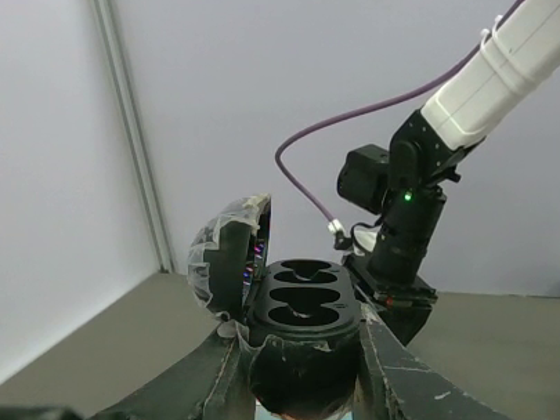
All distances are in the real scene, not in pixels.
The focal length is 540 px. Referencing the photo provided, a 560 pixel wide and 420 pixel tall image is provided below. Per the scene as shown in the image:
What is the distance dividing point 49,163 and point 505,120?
682 millimetres

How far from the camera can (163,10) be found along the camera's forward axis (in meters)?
0.909

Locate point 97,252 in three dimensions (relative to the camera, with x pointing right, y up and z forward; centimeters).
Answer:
(-31.6, -7.4, 94.5)

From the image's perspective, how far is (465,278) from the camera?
0.841 meters

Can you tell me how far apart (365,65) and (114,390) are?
1.860 ft

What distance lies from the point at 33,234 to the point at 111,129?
0.805 ft

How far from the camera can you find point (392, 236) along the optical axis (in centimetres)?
58.1

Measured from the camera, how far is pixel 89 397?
67.2 centimetres

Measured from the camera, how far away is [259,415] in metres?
0.440

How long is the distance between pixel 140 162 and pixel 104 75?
0.163 meters

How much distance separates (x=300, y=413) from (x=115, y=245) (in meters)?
0.925

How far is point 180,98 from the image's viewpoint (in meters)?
0.955

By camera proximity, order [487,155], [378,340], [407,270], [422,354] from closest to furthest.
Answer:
[378,340]
[407,270]
[422,354]
[487,155]

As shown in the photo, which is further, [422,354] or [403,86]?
[403,86]

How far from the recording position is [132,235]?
3.362ft

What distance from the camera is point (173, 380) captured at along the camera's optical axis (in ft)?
0.302

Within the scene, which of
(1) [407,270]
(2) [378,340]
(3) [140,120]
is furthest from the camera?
(3) [140,120]

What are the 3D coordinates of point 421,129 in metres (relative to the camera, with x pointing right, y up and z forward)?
(0.136, 0.077, 0.522)

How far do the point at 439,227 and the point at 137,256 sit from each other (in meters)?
0.560

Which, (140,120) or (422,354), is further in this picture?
(140,120)

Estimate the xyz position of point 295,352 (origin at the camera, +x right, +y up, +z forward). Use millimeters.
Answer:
(3, -28, 103)

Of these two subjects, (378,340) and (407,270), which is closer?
(378,340)

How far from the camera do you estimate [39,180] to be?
2.762 feet
